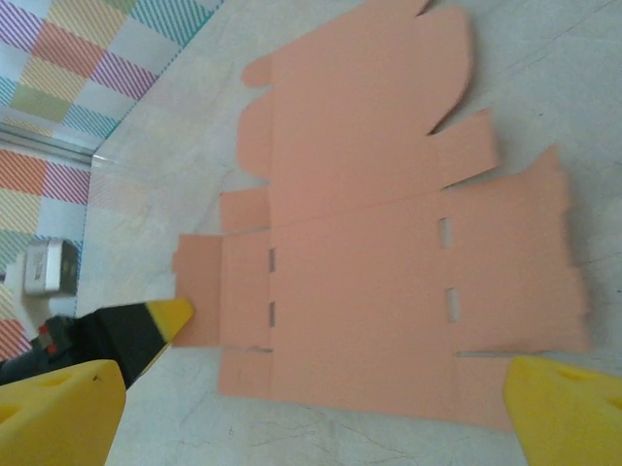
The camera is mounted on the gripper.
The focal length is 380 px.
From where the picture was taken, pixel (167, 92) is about 0.609m away.
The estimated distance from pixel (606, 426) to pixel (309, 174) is 0.296m.
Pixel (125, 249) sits 0.617m from the camera.
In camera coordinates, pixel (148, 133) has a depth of 0.637m.
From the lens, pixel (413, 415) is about 0.236m away.
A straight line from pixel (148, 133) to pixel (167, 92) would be 0.077m long.
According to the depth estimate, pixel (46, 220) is 0.807m from the camera.
